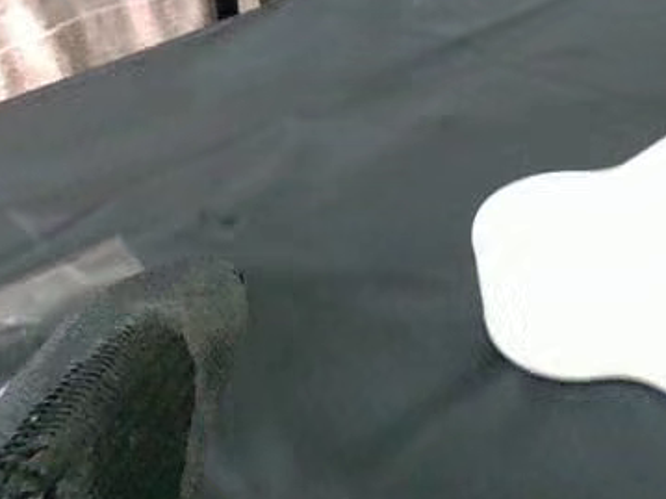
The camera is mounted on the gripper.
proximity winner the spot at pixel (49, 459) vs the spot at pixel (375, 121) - The spot at pixel (49, 459).
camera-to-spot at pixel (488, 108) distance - 327 millimeters.
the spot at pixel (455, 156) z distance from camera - 300 millimeters.
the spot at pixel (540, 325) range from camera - 217 millimeters.
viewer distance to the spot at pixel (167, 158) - 352 millimeters.
